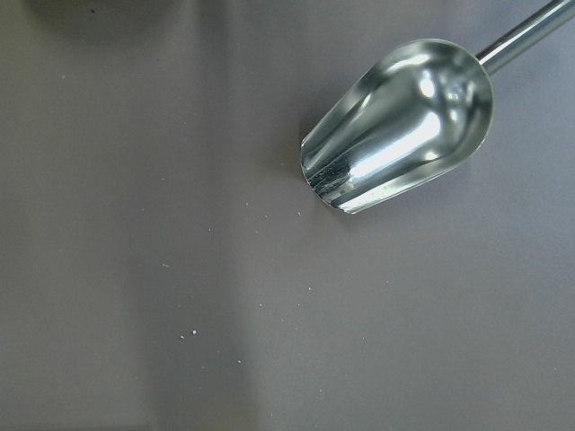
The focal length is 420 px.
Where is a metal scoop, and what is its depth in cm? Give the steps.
Position in the image: (414, 117)
Endpoints: (322, 198), (516, 27)
Apparent size = √((516 - 322)² + (198 - 27)²) = 259 px
Physical size ≈ 18.8 cm
Distance from the camera = focal length × physical size / apparent size = 420 × 18.8 / 259 = 30.5 cm
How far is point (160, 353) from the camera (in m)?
0.348
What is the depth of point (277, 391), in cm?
35.0
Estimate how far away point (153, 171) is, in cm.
34.2
